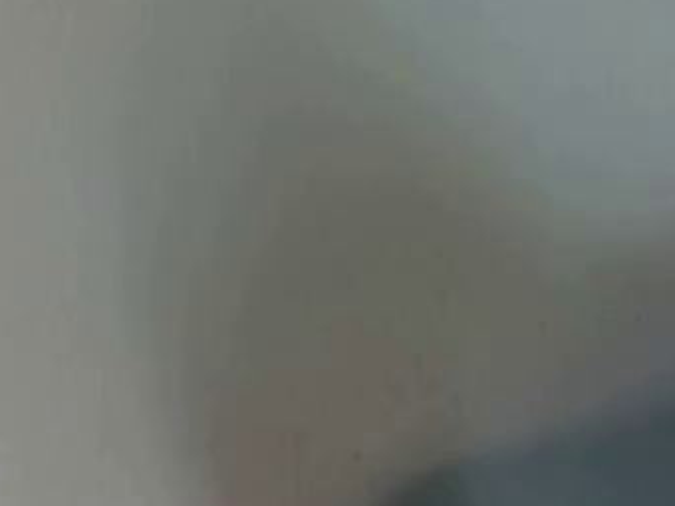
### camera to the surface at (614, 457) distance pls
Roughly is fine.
approx. 5 inches

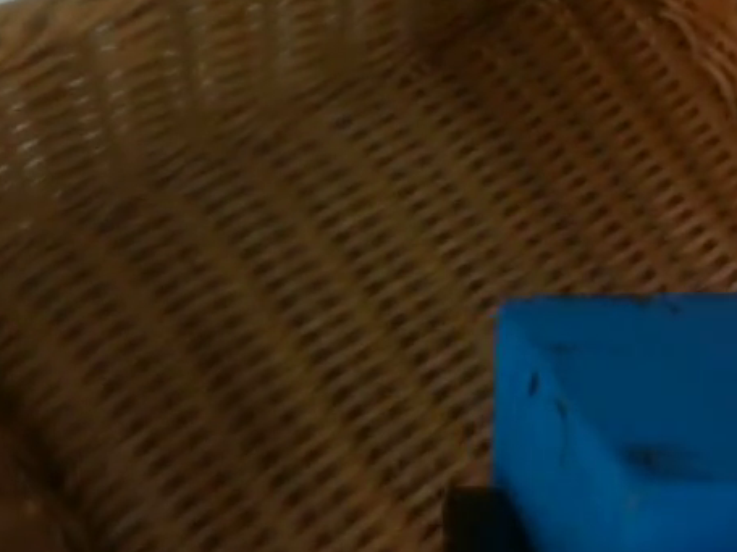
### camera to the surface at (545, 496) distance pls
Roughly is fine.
approx. 4 inches

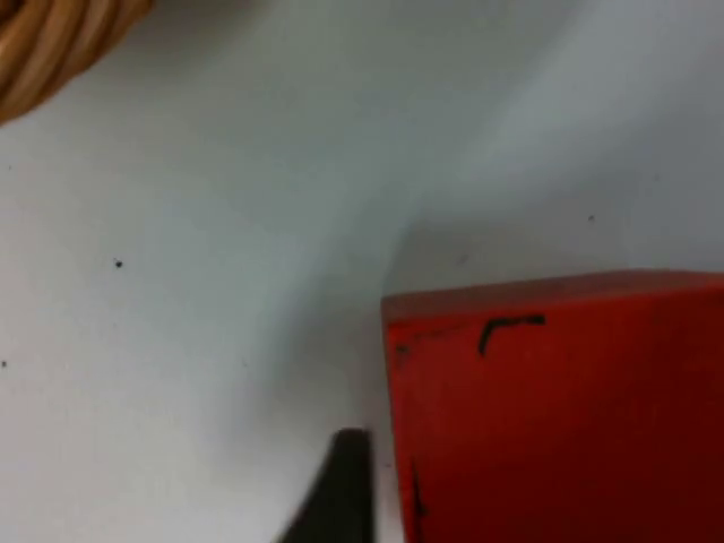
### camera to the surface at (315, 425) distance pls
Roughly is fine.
approx. 5 inches

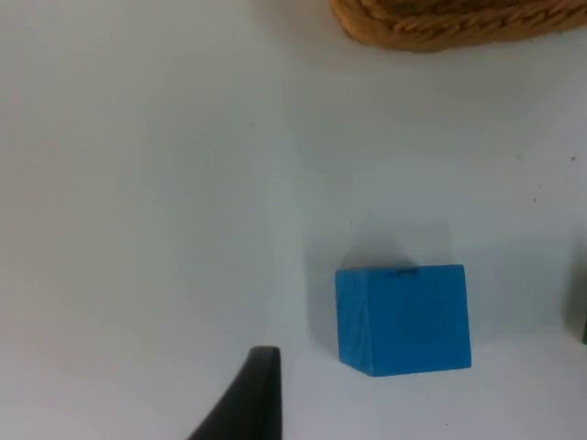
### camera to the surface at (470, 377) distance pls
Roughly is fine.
approx. 12 inches

